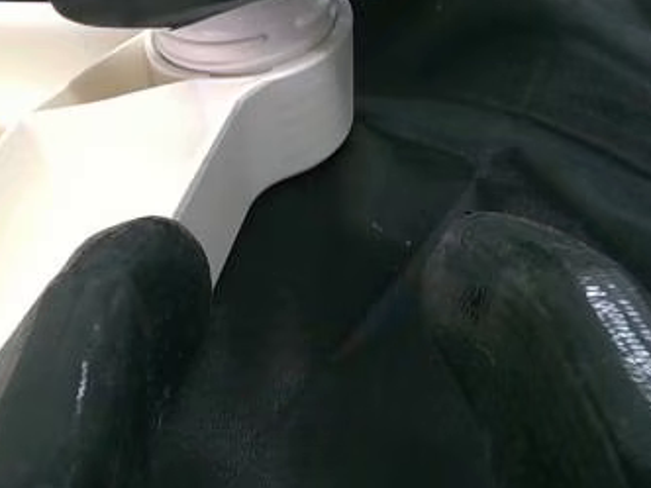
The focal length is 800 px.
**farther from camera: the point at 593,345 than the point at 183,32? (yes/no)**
No

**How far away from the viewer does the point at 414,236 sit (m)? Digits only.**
0.187

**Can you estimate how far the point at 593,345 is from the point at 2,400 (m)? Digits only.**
0.049

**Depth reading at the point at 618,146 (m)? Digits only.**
0.193

